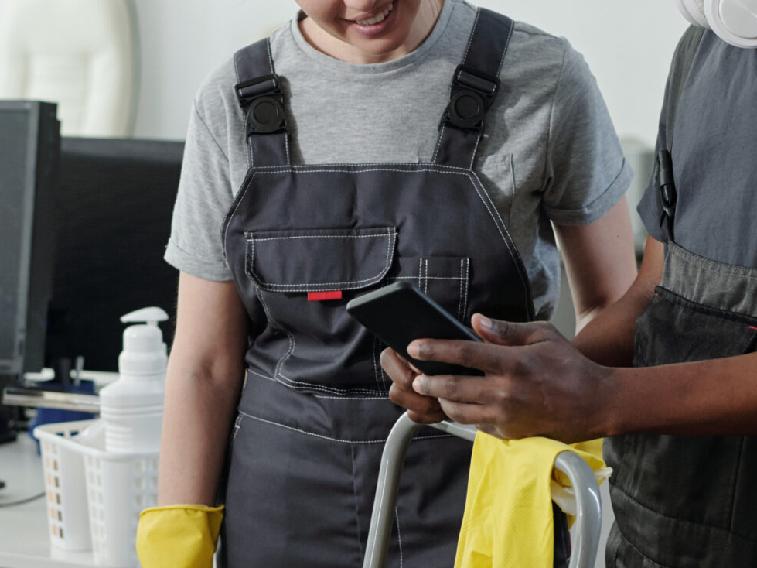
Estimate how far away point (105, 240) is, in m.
2.352
